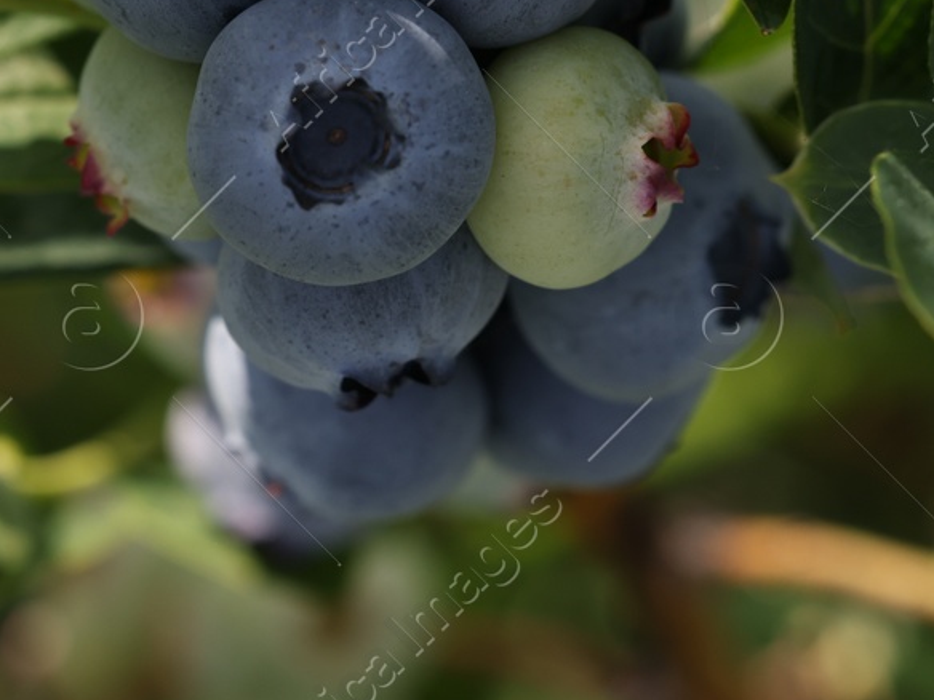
Prompt: How far into the scene is the unripe green blueberry seen at (579, 159), counting from the camera?
[1] 13 centimeters [2] 8 centimeters
Response: 1

